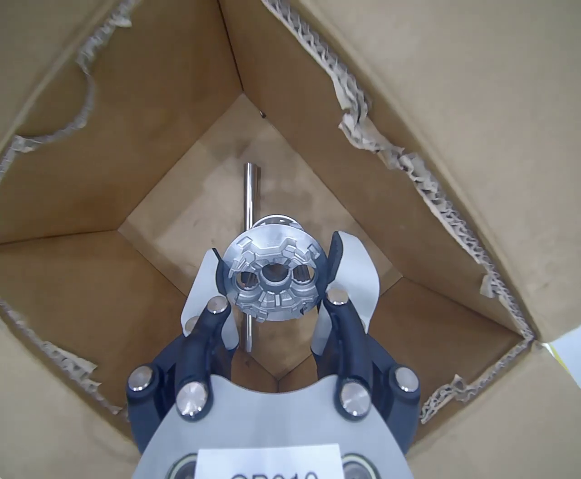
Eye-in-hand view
- Please report the distance between the lens and the spot at pixel [280, 384].
- Approximately 295 mm.
- How far do you reckon the rod at [248, 199] is from the spot at pixel [62, 150]?
- 156 mm
- Which object has the greater depth, the spot at pixel [233, 153] or the spot at pixel [62, 150]?
- The spot at pixel [233, 153] is further away.
- Estimate the camera's range to the rod at [248, 199].
- 251 mm, roughly.
- How far away does the spot at pixel [447, 431] sit from the point where this was shot?
- About 133 mm from the camera.
- How far is the spot at pixel [280, 384] to the spot at pixel [185, 181]?
- About 285 mm.
